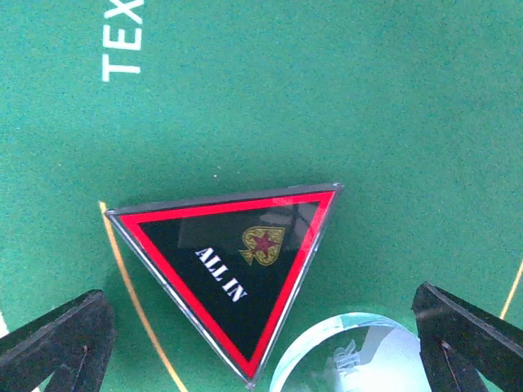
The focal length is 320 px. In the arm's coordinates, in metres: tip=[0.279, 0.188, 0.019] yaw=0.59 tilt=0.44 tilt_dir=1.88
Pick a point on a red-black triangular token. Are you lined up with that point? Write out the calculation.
Red-black triangular token: pixel (230, 256)
Going straight down, the gripper lands at: (264, 307)
Error right in the picture ≈ -0.010 m
Error up in the picture ≈ 0.016 m
Picture right, in the arm's axes = (cos(yaw), sin(yaw)) = (cos(0.59), sin(0.59)) = (0.831, 0.556)
Picture up, in the arm's axes = (-sin(yaw), cos(yaw)) = (-0.556, 0.831)
Move = error right · picture right + error up · picture up = -0.010 · (0.831, 0.556) + 0.016 · (-0.556, 0.831) = (-0.017, 0.008) m
Target = tip + move = (0.279, 0.188) + (-0.017, 0.008) = (0.262, 0.196) m
Length of the move = √((-0.017)² + 0.008²) = 0.019 m
Lined up (within 0.02 m)? 0.019 < 0.02, so yes
